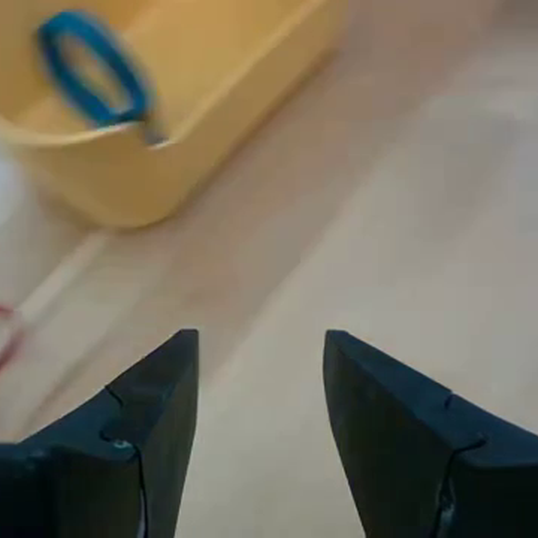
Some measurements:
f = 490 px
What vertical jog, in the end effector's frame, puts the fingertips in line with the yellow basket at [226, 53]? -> Up by 3.1 in
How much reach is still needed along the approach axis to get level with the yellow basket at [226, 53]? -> 8.1 in
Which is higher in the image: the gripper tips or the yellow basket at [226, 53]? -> The yellow basket at [226, 53]
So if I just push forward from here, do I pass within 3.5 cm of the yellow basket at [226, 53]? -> Nope
